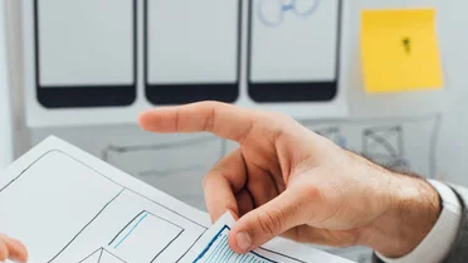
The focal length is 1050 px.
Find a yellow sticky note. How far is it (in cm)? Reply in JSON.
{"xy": [400, 50], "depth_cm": 89.0}
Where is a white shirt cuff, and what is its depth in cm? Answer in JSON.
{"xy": [433, 238], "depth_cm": 82.9}
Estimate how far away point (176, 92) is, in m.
0.87
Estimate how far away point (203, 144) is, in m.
0.89
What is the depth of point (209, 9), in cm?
85.0
